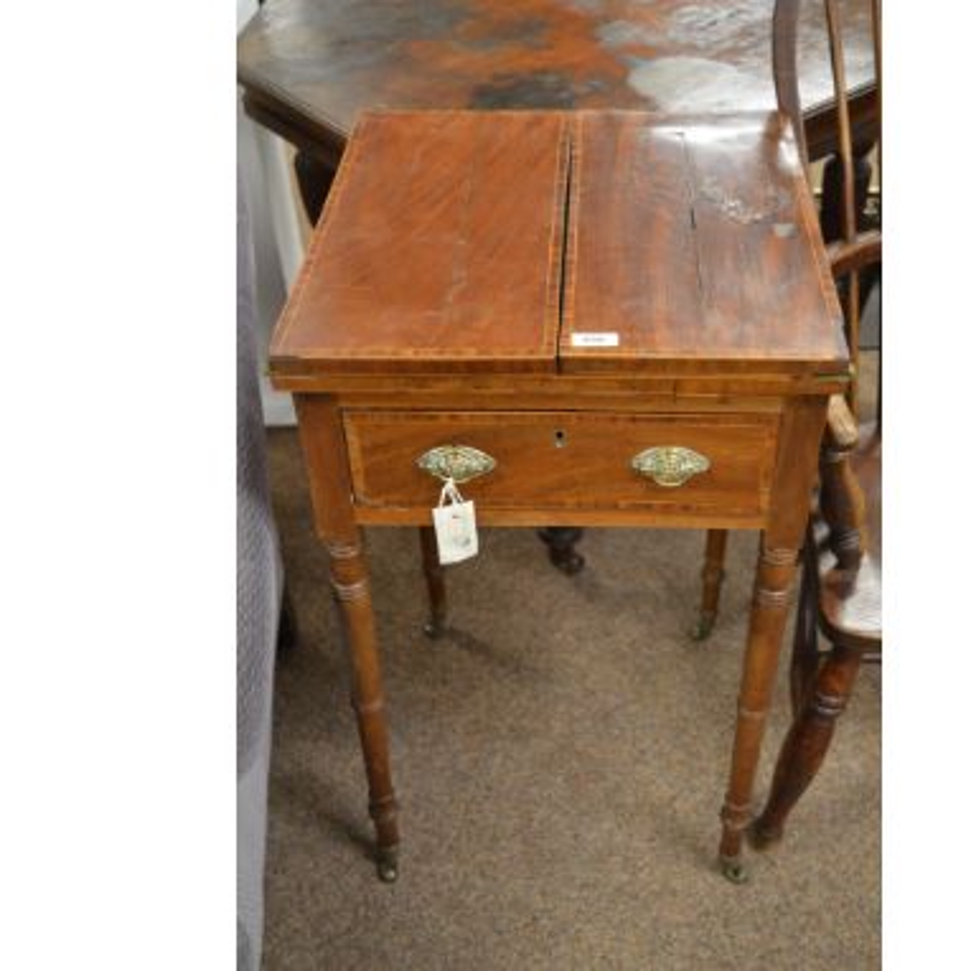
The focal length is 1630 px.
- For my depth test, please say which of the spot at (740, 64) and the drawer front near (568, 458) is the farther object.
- Probably the spot at (740, 64).
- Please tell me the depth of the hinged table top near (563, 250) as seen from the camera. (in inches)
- The hinged table top near (563, 250) sits about 68.6 in away.
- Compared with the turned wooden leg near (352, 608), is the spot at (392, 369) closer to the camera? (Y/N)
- Y
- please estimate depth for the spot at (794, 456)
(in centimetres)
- Approximately 166.5 cm.
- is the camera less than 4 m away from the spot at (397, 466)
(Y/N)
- Y
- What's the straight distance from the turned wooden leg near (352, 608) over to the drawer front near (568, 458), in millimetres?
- Looks like 340 mm.
